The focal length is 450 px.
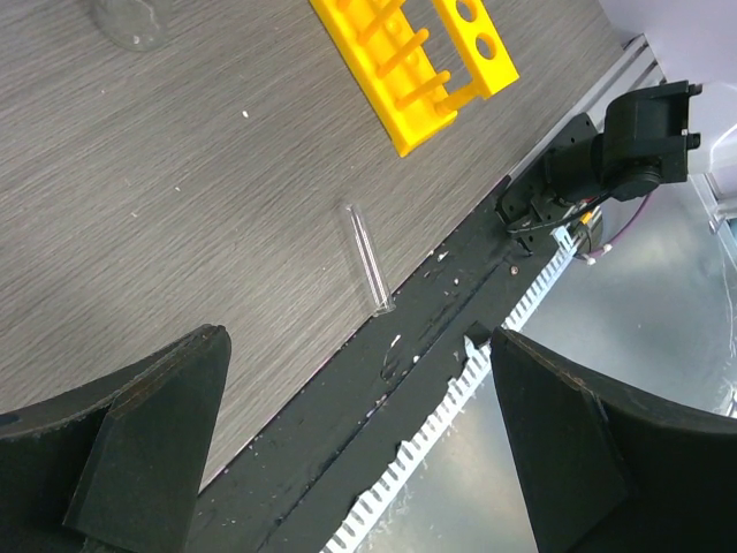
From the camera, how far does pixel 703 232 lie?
0.67 m

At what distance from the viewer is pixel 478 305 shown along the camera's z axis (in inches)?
17.53

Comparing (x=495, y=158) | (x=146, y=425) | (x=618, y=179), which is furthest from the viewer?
(x=495, y=158)

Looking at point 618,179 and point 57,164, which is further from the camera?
point 618,179

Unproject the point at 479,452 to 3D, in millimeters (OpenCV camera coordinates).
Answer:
(105, 166, 432)

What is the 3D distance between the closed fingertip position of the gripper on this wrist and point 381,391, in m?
0.25

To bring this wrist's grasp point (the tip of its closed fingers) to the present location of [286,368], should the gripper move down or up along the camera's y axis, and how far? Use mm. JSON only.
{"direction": "down", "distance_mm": 51}

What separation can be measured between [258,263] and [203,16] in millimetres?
191

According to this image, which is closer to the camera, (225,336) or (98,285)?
(225,336)

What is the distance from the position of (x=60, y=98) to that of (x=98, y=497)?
1.004ft

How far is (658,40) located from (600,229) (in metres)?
0.32

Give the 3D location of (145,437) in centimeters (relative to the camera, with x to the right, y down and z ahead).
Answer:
(-4.6, 3.3, 9.2)

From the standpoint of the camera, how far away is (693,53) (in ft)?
2.04

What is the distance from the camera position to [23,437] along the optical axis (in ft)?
0.20

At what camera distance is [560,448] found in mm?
99

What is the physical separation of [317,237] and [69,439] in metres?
0.31

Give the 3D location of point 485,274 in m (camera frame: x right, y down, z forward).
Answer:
(0.117, -0.004, 0.456)

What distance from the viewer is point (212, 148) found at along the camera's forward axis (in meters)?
0.34

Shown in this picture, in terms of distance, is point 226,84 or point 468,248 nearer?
point 226,84

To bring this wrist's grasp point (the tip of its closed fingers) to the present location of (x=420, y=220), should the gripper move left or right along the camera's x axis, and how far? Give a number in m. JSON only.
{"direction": "right", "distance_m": 0.051}

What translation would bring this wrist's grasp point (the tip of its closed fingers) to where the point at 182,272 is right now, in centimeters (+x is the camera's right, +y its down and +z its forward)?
(-12.9, -2.3, 16.9)

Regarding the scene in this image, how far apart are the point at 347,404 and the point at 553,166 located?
0.33 m

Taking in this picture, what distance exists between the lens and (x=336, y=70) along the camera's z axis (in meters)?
0.39

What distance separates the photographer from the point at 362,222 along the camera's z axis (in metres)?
0.39

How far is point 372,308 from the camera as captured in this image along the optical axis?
1.280ft

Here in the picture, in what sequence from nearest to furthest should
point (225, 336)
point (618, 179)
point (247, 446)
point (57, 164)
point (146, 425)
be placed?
point (146, 425) → point (225, 336) → point (57, 164) → point (247, 446) → point (618, 179)

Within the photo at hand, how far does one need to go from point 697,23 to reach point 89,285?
2.534ft
